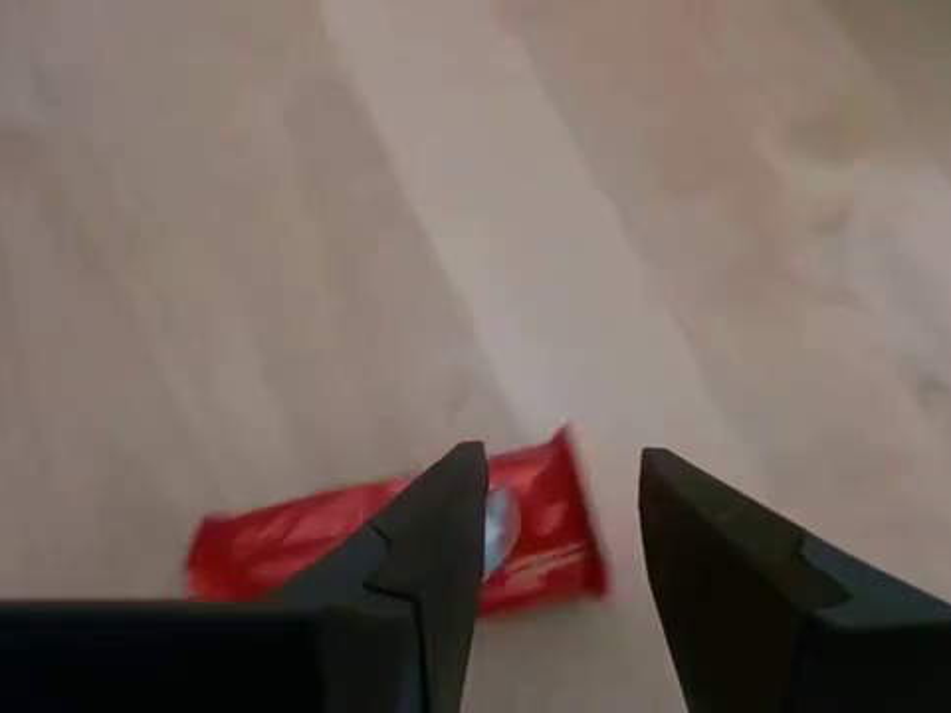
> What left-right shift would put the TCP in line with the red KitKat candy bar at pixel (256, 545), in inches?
Roughly 2.3 inches to the left for the red KitKat candy bar at pixel (256, 545).
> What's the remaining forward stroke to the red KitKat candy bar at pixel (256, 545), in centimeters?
0.5 centimeters in the pointing direction.
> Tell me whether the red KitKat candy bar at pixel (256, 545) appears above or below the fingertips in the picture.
In the picture, the red KitKat candy bar at pixel (256, 545) is below the fingertips.
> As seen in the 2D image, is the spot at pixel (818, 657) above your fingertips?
No.
